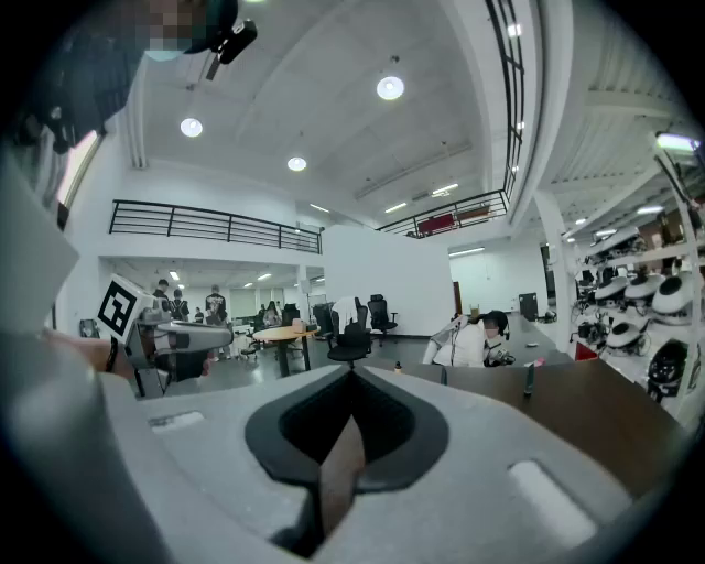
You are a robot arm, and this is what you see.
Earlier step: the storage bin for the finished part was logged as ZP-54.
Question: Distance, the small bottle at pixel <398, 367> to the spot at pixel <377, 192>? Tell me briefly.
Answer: About 26.1 ft apart.

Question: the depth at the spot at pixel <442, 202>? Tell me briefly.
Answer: Approximately 23.0 ft.

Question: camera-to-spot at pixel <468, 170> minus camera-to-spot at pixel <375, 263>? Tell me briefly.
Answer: by 2.9 ft

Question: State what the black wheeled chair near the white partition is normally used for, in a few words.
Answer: Sitting on

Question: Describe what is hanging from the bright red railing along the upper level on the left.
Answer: The railing along the upper level on the left is black, not red.

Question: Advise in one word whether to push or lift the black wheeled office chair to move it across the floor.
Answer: Push

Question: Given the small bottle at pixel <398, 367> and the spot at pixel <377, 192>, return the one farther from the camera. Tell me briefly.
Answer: The spot at pixel <377, 192> is farther.

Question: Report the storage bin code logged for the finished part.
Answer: The finished part's storage bin was logged as ZP-54.

